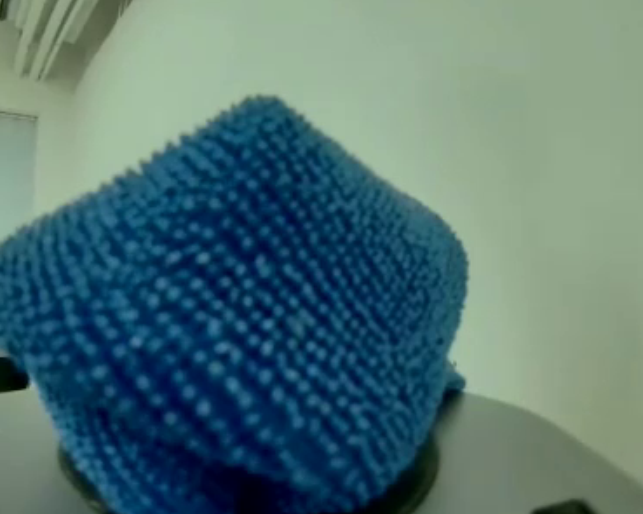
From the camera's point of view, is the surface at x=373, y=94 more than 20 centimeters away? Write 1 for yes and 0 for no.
1

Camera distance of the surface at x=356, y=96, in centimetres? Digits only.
48.6

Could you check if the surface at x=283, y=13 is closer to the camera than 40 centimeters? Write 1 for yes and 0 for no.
0

